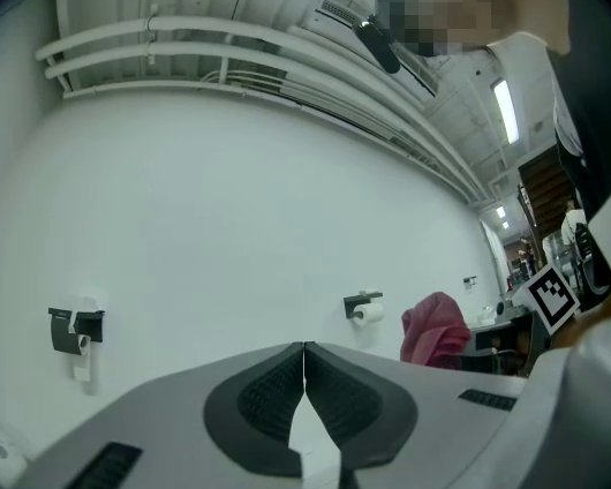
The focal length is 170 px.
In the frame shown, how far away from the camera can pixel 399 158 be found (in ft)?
6.052

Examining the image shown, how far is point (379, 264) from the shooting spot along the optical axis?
0.968 meters

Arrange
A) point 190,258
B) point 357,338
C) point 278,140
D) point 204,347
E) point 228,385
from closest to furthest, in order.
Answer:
point 228,385 < point 204,347 < point 190,258 < point 357,338 < point 278,140

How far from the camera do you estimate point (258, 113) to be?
1.071 meters

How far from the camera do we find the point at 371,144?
63.88 inches

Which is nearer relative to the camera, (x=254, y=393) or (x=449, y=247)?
(x=254, y=393)

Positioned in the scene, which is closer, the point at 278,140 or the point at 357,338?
the point at 357,338

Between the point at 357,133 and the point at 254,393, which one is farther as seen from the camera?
the point at 357,133

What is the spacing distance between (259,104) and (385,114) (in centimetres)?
106.5

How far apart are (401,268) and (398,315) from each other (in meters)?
0.315

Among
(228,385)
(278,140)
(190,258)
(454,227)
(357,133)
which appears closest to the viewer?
(228,385)

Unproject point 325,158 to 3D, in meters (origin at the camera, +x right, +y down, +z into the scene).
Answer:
(0.140, -0.595, 1.146)

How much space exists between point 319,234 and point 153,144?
0.980 m

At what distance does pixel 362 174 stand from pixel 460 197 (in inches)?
118.66

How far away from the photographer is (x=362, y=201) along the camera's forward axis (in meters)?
1.128

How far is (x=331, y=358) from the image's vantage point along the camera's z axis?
8.7 centimetres

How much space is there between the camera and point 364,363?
76mm

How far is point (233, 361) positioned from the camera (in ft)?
0.265

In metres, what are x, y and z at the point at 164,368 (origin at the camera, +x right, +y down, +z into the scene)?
(-0.456, 0.393, 0.385)

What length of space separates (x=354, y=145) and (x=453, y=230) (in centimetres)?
166.2

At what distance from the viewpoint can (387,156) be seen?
169.4cm

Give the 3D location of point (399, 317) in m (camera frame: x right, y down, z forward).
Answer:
(0.545, 0.416, 0.887)

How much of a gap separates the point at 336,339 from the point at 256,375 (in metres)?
0.719
